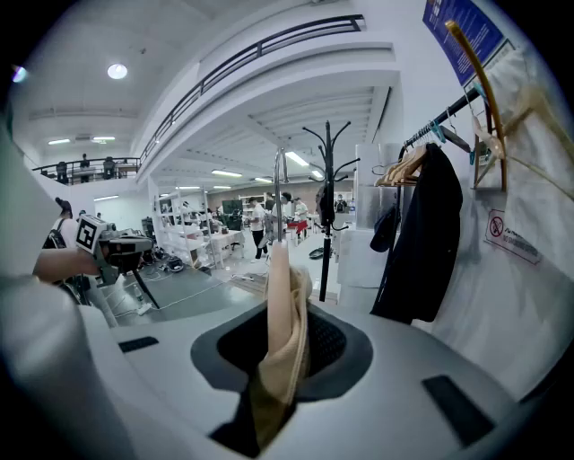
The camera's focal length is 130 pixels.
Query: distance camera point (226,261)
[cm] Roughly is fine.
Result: about 345 cm
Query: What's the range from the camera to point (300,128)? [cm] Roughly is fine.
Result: about 224 cm
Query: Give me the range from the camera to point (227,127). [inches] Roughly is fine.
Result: about 78 in
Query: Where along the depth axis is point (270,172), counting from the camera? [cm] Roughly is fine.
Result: about 489 cm
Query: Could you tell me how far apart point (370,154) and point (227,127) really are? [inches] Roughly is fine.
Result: about 96 in
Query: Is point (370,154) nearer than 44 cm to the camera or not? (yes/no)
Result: no
